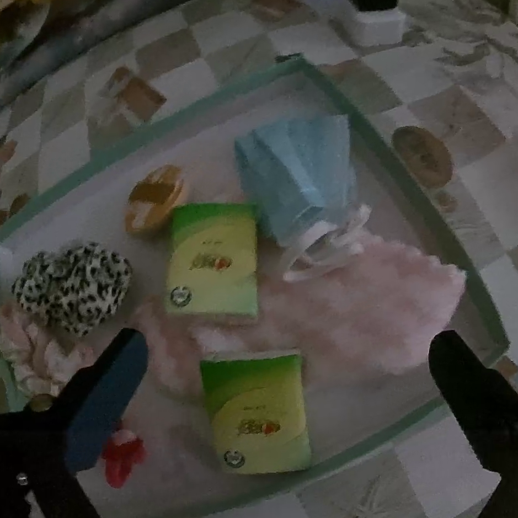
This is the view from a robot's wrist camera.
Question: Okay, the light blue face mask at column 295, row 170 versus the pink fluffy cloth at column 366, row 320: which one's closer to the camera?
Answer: pink fluffy cloth

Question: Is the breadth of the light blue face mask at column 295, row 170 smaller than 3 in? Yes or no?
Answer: Yes

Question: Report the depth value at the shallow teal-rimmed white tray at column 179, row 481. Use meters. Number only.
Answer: 0.156

